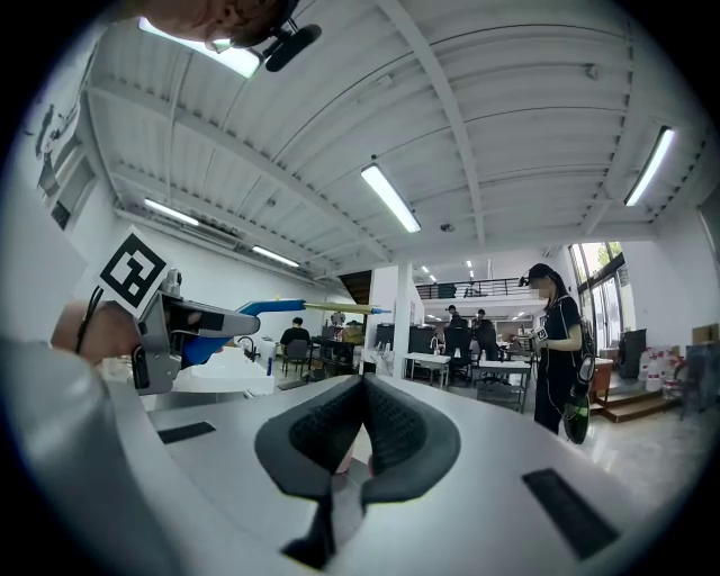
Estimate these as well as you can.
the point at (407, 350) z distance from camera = 3436 mm.
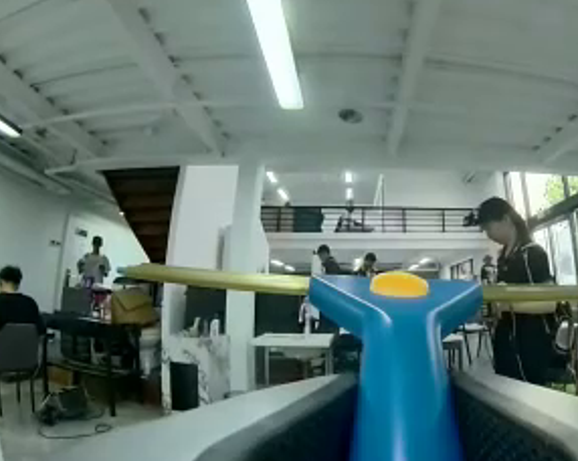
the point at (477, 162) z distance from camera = 3333 mm.
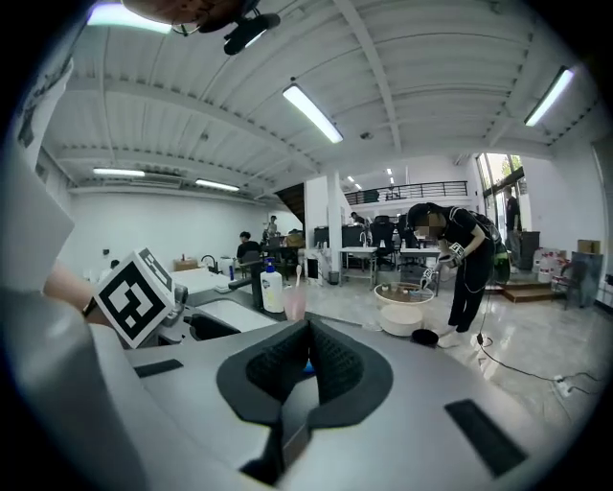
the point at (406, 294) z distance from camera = 1461 mm.
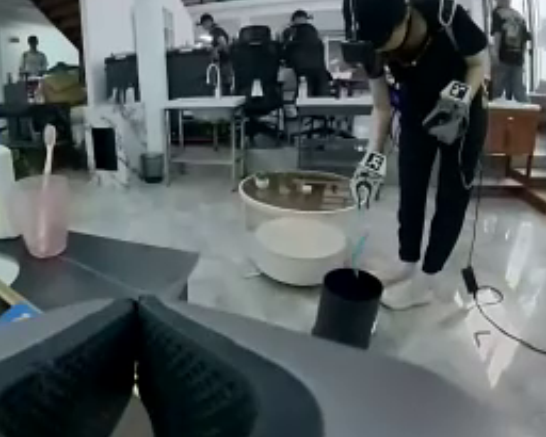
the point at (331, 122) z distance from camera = 3723 mm.
